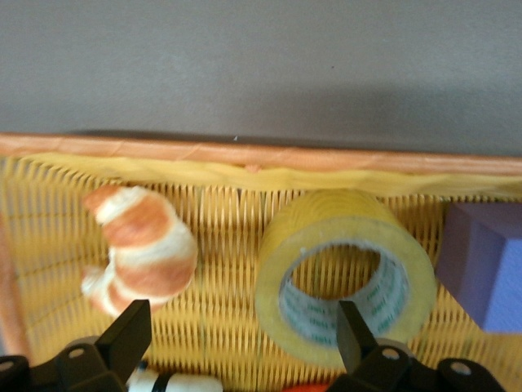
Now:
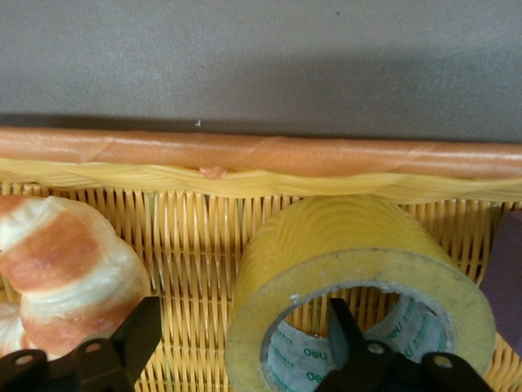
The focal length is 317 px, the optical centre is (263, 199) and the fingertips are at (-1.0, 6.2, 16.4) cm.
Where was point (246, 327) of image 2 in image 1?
[270, 271]
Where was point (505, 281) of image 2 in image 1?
[451, 252]
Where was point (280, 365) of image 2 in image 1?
[290, 309]
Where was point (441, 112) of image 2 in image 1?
[404, 133]
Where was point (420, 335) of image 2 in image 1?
[390, 288]
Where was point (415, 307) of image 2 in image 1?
[387, 270]
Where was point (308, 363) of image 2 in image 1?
[311, 313]
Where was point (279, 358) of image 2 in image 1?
[290, 306]
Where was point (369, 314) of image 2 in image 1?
[356, 282]
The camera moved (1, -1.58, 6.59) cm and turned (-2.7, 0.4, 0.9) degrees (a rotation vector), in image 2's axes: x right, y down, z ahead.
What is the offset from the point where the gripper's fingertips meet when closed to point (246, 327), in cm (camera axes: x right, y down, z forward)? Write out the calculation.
In image 1: (270, 271)
Lens distortion: small
With the camera's turn undone = (270, 271) rotated by (2.7, -0.4, -0.9) degrees = (269, 255)
Shift in y = 255 − 327 = -72 px
Pixels from centre = 255 − 199 = 56 px
Depth = (focal length × move down − pixels from centre × move ahead) / shift = (317 × (-1.58) − 56 × 6.59) / (-72) = (-500.86 − 369.04) / (-72) = -869.9 / (-72) = 12.1 cm
Right of the camera = (x − centre x) × depth / focal length = (246 − 263) × 12.1 / 317 = -0.6 cm
Down from the camera = (y − centre y) × depth / focal length = (327 − 199) × 12.1 / 317 = 4.9 cm
Offset = (right, down, depth) − fingertips = (-0.6, 4.9, 12.1) − (-1.0, 6.2, 16.4) = (0.4, -1.3, -4.3) cm
If I closed now, would that point be between the fingertips? maybe
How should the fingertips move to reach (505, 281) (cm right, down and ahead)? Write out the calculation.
In image 1: (451, 252)
Lens distortion: small
With the camera's turn undone = (451, 252) rotated by (2.7, -0.4, -0.9) degrees = (447, 234)
Shift in x = 447 − 505 = -58 px
Pixels from centre = 447 − 263 = 184 px
Depth = (focal length × move right − pixels from centre × move ahead) / shift = (317 × 1 − 184 × 6.59) / (-58) = (317 − 1212.56) / (-58) = -895.56 / (-58) = 15.4 cm
Right of the camera = (x − centre x) × depth / focal length = (505 − 263) × 15.4 / 317 = 11.8 cm
Down from the camera = (y − centre y) × depth / focal length = (281 − 199) × 15.4 / 317 = 4.0 cm
Offset = (right, down, depth) − fingertips = (11.8, 4.0, 15.4) − (-1.0, 6.2, 16.4) = (12.8, -2.2, -1.0) cm
If I closed now, would that point be between the fingertips? no
